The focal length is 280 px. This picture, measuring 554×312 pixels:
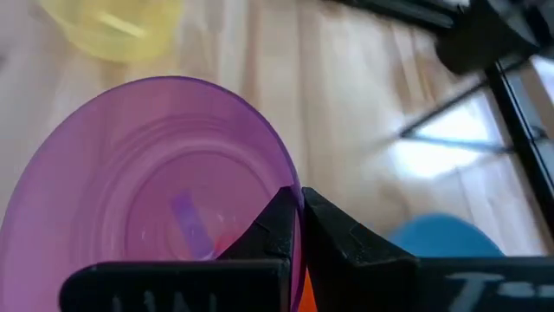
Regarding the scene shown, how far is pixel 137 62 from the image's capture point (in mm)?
271

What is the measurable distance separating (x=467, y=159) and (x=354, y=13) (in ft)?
0.867

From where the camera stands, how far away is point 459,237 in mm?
241

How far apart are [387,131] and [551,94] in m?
0.154

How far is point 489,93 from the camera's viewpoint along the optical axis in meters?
0.459

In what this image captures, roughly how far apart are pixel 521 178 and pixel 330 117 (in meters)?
0.309

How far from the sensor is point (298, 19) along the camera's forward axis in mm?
373

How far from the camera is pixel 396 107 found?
0.370 m

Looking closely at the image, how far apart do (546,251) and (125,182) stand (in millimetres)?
488

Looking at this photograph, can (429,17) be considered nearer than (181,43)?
No

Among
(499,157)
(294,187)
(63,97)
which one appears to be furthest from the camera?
(499,157)

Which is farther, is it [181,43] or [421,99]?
[421,99]

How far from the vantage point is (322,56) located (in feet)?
1.186

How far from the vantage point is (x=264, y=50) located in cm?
33.2

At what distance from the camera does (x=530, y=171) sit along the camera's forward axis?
1.334ft

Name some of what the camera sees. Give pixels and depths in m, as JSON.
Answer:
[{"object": "purple bowl", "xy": [157, 183], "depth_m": 0.147}]

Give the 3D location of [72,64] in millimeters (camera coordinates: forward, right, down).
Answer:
(248, -179, -81)

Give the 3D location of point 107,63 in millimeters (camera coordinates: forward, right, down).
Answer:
(260, -154, -86)
